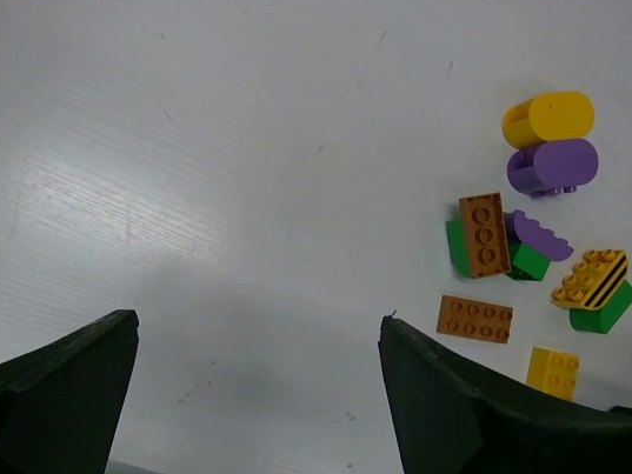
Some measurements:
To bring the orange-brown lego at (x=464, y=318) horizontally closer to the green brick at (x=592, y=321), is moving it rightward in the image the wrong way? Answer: no
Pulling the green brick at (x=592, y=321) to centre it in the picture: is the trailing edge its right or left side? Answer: right
